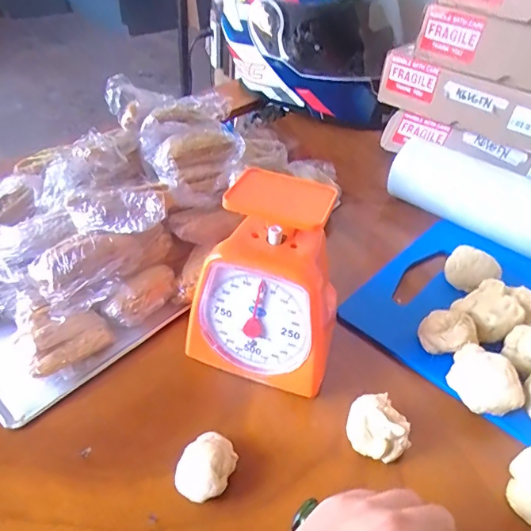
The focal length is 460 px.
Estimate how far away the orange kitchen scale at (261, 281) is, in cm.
38.0
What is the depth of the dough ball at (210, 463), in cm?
32.8
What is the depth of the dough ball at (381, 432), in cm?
35.2
